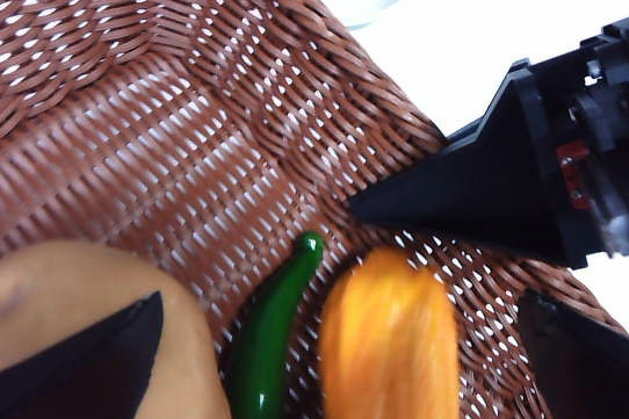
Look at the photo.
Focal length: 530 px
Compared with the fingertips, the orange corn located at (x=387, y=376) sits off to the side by 0.7in to the right.
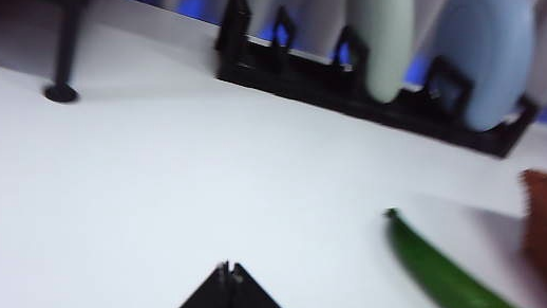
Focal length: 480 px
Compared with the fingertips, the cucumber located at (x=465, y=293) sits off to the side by 6.2in to the right.
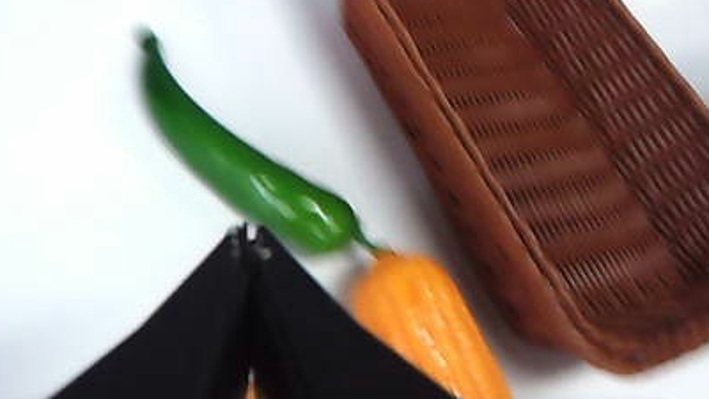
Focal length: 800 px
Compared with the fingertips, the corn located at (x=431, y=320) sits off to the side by 3.0in to the right.
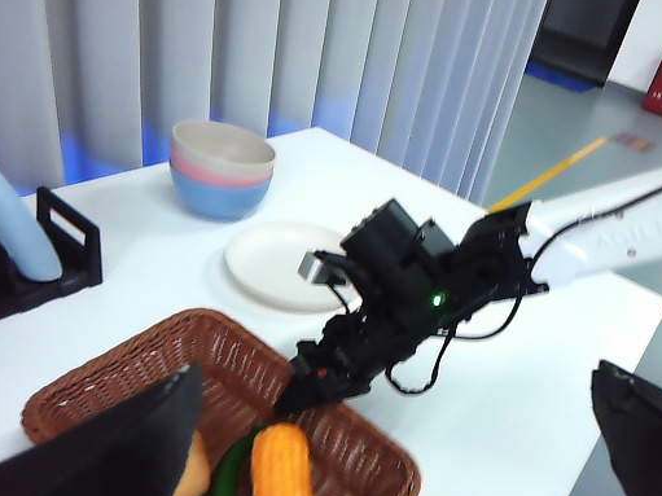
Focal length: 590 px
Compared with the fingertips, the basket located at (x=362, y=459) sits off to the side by 1.3in to the left.
